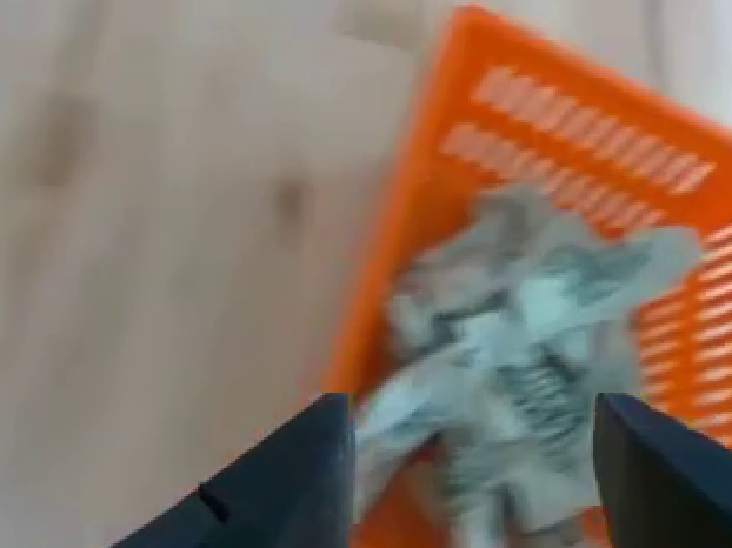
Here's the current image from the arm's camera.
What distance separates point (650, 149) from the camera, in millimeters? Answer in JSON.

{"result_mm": 230}

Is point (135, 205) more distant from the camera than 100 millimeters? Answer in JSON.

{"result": true}

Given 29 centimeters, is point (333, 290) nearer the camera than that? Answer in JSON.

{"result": true}

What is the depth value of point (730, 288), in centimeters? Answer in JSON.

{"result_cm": 21.9}

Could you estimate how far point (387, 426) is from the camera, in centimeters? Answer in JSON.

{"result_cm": 19.2}

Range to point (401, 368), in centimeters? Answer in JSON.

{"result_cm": 20.7}

